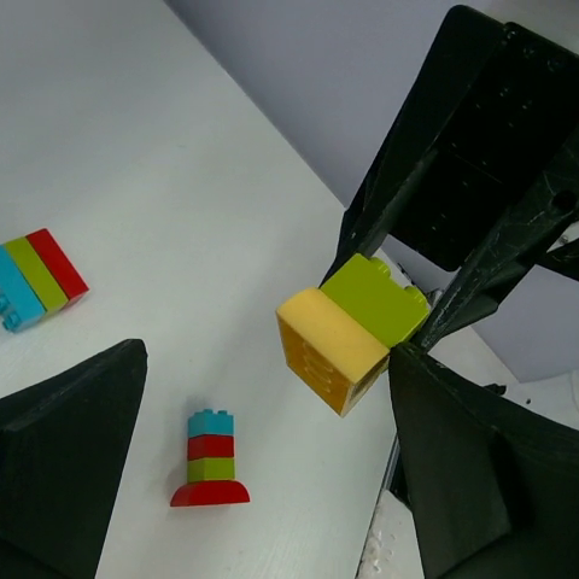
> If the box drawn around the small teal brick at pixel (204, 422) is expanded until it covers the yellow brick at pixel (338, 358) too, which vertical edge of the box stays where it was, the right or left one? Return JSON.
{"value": "left"}
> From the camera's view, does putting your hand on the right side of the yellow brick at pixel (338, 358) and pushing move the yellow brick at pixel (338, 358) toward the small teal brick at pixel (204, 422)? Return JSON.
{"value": "yes"}
